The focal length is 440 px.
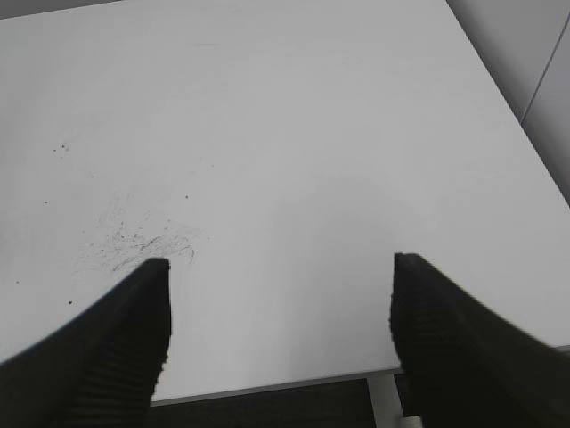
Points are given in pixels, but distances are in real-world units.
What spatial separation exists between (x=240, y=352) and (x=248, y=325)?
2.2 centimetres

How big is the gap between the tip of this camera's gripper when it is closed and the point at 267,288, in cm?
26.0

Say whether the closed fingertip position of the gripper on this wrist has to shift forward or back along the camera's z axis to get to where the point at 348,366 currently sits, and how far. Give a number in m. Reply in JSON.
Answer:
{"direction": "forward", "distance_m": 0.212}

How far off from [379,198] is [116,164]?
0.282 metres

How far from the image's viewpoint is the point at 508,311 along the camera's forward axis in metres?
0.346

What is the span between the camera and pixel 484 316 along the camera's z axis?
86 millimetres

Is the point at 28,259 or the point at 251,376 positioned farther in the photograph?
the point at 28,259

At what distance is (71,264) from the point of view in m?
0.407

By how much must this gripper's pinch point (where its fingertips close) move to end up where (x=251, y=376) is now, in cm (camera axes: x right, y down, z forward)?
(-2.6, 11.1, 21.4)

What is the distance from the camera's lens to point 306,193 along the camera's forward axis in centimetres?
42.9

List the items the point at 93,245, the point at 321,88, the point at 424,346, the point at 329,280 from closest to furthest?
the point at 424,346 → the point at 329,280 → the point at 93,245 → the point at 321,88

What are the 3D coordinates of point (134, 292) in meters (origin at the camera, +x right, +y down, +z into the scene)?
(-0.033, 0.021, 0.096)

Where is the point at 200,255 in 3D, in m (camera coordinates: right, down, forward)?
(-0.079, 0.053, 0.400)

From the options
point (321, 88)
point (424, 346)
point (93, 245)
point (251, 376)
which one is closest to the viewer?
point (424, 346)

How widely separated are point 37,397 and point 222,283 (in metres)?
0.324

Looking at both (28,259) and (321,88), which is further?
(321,88)

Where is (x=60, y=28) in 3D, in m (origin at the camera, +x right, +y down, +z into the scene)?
(-0.329, -0.243, 0.638)

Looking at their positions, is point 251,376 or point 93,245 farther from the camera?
point 93,245

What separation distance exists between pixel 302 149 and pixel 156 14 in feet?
1.127

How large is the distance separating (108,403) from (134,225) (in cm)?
36.4

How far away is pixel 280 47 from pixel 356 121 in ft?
0.539

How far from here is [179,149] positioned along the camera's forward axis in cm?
48.0

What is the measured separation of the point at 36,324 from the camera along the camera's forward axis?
1.234 ft

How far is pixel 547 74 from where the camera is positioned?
0.444 m

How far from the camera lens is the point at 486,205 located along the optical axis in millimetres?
403

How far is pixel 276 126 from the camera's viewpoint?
19.16 inches

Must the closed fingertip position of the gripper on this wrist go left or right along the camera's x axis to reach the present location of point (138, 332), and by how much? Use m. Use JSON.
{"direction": "left", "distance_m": 0.031}
